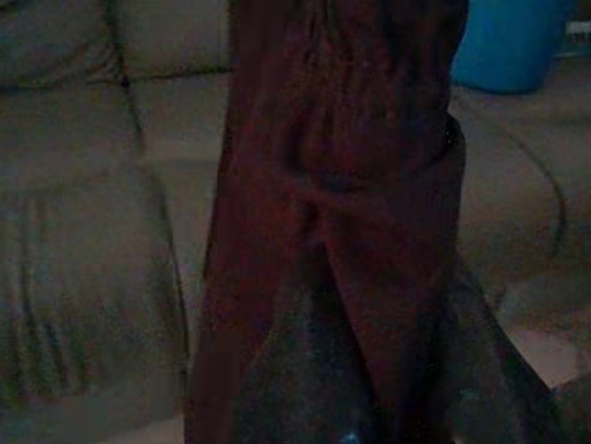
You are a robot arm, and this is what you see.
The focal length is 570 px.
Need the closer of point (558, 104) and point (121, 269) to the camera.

point (121, 269)

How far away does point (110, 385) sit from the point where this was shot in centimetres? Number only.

62.8

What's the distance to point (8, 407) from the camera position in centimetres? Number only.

58.2

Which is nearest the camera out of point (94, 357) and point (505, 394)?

point (505, 394)

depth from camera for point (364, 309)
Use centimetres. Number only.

6.2

